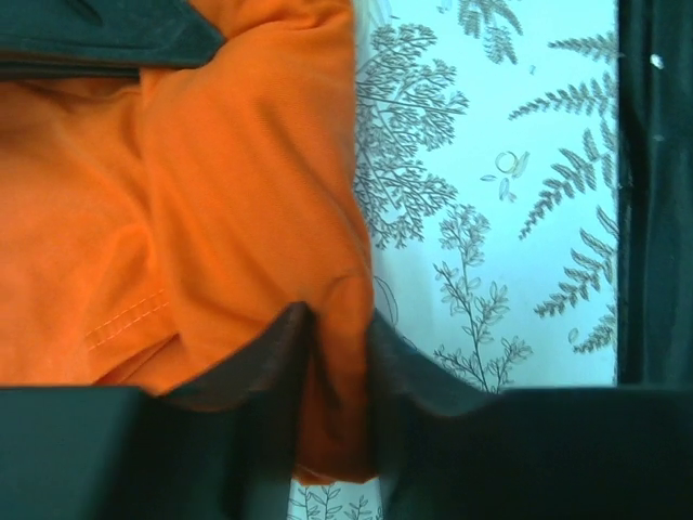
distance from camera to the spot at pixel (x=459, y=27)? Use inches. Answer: 6.0in from the camera.
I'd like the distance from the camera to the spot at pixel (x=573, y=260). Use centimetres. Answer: Looks like 15.4cm.
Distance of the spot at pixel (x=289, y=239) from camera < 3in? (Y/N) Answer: N.
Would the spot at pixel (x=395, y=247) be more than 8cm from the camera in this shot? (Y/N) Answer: Y.
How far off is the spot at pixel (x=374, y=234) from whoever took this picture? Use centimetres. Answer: Roughly 16.0cm from the viewpoint.
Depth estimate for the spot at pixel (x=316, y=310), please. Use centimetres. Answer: Estimated at 13.6cm.
